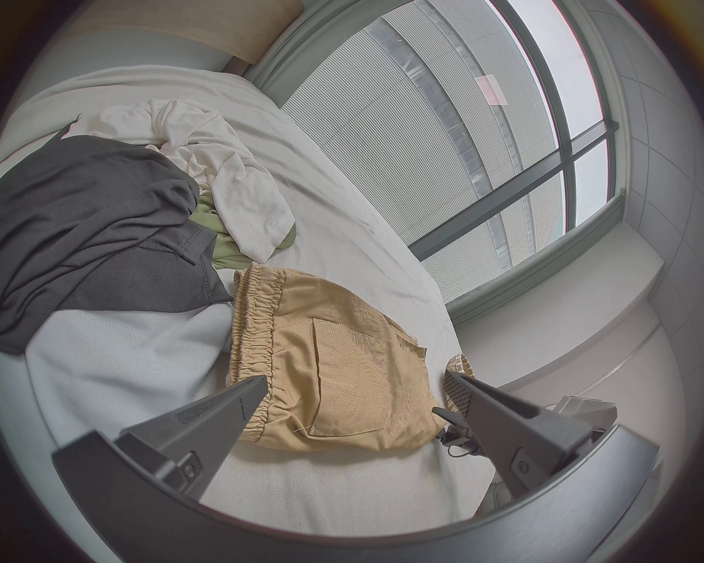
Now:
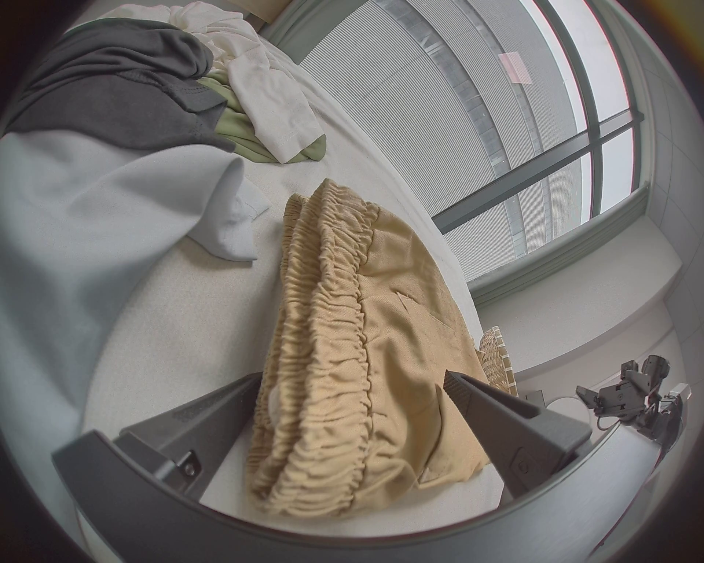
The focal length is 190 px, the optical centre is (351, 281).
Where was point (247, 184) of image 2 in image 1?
hidden
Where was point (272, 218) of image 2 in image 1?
hidden
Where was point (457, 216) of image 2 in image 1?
[444, 237]
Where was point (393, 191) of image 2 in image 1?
[366, 239]
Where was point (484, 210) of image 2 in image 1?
[466, 230]
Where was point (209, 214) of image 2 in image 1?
[226, 344]
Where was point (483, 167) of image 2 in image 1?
[464, 185]
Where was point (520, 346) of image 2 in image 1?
[511, 356]
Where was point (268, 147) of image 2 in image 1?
[250, 256]
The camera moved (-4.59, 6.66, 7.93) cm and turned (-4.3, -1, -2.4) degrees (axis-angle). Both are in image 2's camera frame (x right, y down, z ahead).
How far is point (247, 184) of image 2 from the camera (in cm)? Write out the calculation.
Same point in image 1: hidden, so can't triangulate
Depth by eye ≈ 10.8 cm
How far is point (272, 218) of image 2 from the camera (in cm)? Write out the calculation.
Same point in image 1: hidden, so can't triangulate
Depth by eye ≈ 12.0 cm
